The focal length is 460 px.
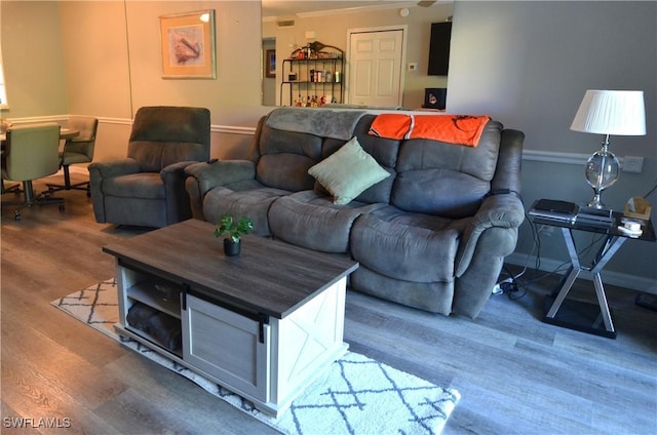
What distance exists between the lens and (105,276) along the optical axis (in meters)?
2.97

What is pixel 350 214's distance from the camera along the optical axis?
8.91 ft

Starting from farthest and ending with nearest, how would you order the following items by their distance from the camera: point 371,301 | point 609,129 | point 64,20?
point 64,20, point 371,301, point 609,129

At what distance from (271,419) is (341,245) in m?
1.14

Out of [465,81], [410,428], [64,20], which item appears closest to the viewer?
[410,428]

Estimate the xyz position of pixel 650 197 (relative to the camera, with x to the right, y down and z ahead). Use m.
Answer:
(2.02, -0.13, 2.88)

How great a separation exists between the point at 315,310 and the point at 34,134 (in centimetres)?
348

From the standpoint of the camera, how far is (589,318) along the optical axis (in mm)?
2541

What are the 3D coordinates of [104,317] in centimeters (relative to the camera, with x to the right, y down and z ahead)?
(-120, 53, 245)

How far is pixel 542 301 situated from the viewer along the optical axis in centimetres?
280

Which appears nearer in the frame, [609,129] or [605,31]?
[609,129]

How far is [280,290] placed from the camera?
1.76m

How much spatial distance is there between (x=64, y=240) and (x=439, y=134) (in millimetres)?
2963

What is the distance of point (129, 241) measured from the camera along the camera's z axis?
2.24 meters

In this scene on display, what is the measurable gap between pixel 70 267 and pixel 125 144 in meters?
2.77

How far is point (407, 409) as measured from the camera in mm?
1809

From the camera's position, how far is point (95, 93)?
5.60 meters

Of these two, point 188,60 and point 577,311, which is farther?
point 188,60

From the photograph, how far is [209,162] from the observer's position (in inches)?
138

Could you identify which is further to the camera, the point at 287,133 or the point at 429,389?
the point at 287,133

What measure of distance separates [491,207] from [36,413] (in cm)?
220

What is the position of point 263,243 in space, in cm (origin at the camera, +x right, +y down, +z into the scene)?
(-32, 13, 228)

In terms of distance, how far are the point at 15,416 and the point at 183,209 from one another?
6.91 feet
